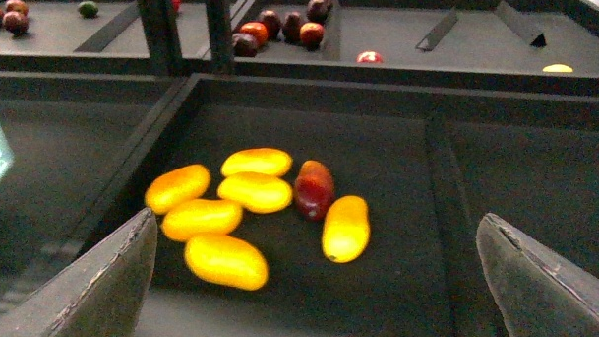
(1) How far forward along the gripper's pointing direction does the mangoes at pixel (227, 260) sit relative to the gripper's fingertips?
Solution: approx. 29.1cm
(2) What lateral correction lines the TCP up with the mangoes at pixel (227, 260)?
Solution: 8.4cm to the left
